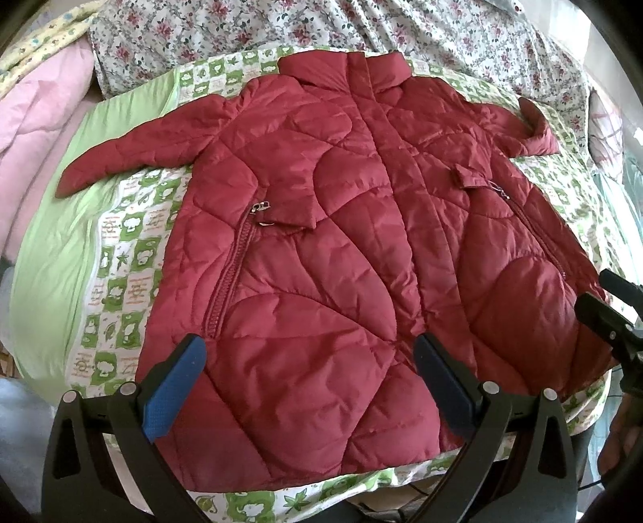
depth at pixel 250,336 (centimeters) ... 17.8
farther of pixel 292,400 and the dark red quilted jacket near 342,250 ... dark red quilted jacket near 342,250
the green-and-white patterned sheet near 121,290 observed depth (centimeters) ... 23.4
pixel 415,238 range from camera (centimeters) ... 22.4
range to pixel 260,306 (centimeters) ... 19.5
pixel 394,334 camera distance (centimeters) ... 19.6
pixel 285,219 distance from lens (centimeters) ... 22.3
